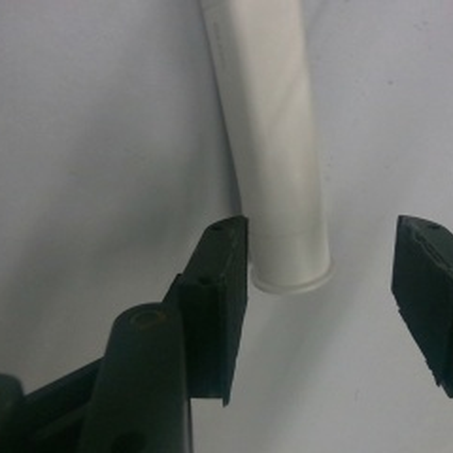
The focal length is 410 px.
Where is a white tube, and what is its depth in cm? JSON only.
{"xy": [255, 31], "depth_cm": 9.2}
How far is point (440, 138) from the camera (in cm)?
16.3
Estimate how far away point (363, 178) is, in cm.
14.9
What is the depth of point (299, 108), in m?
0.10
